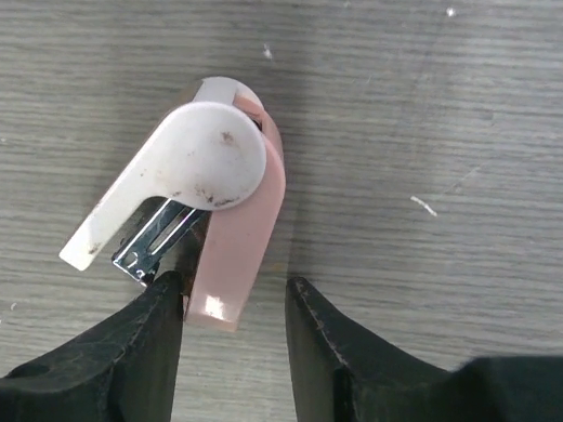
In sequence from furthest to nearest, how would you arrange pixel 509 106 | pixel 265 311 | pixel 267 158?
1. pixel 265 311
2. pixel 509 106
3. pixel 267 158

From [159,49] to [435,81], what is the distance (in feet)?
0.234

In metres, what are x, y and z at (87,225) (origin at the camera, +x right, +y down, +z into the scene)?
(-0.050, 0.004, 0.115)

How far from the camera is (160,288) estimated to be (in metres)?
0.125

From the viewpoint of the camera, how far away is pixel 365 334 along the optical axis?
0.096 meters

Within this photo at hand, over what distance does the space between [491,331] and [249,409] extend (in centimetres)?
8.9

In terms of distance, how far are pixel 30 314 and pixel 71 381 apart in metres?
0.110

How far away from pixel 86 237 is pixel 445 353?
0.122 metres

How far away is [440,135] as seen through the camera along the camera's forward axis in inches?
5.12

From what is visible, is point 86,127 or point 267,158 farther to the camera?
point 86,127

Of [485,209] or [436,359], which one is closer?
[485,209]

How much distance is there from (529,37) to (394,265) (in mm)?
70

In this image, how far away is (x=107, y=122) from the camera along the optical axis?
12.8 centimetres

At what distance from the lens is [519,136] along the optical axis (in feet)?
0.427

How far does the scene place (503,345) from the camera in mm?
160

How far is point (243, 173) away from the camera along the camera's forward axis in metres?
0.105

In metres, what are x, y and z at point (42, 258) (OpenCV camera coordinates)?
(-0.078, 0.015, 0.146)

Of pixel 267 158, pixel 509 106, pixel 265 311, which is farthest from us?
pixel 265 311

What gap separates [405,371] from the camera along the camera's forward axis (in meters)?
0.075

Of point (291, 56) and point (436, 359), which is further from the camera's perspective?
point (436, 359)

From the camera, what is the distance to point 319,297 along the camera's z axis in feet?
0.401

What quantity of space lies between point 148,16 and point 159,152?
39 mm

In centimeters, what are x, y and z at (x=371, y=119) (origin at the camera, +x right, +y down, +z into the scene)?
(2.4, -2.4, 12.8)
